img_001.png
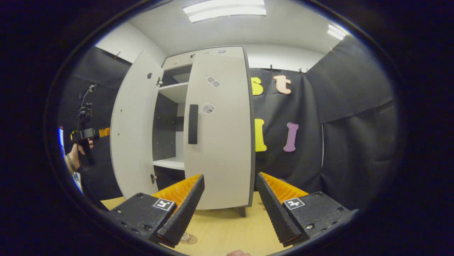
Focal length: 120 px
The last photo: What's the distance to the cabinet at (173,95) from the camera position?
0.605 metres
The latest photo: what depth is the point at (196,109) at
0.398 metres
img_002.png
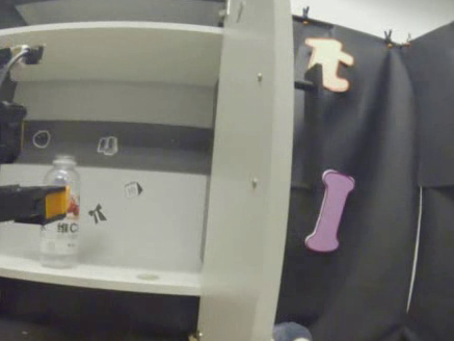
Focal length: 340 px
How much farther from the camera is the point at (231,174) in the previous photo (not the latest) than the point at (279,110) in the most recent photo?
0.181 metres
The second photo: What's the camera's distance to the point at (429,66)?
0.982 metres
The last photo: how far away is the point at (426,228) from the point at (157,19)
1.039 metres
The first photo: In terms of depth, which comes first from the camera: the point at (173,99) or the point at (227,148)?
the point at (227,148)
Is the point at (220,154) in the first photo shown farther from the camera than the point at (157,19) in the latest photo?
no
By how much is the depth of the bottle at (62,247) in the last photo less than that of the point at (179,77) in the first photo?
0.162 metres
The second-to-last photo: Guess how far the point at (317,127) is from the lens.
0.806 metres
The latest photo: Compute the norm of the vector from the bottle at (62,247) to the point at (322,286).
0.854 metres
